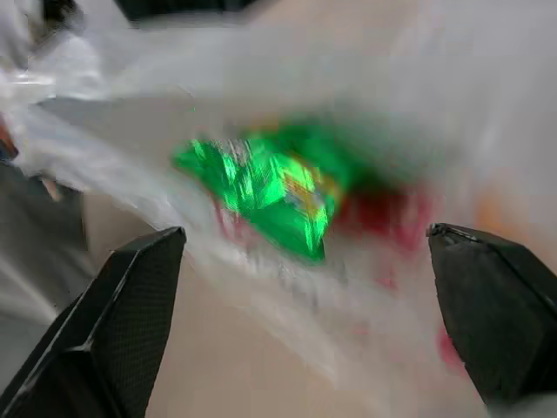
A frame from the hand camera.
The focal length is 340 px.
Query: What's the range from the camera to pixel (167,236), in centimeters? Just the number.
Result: 8.9
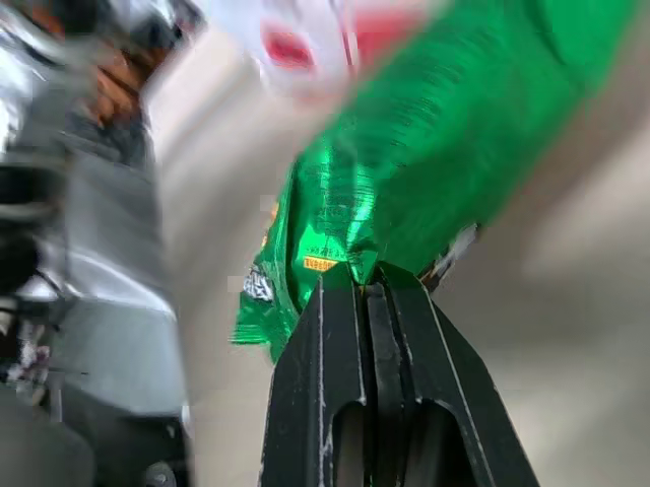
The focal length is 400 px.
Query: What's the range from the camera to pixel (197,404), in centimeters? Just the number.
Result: 23.5
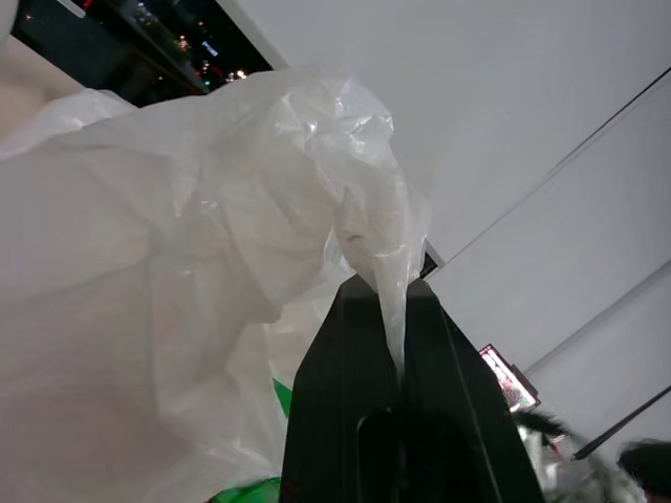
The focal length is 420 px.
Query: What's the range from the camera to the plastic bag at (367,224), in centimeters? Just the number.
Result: 7.3
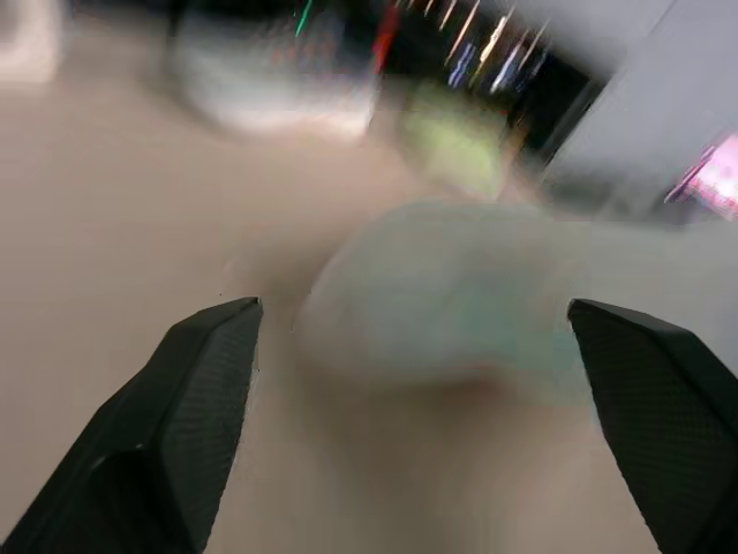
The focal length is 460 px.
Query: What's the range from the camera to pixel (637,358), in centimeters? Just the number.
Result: 8.0
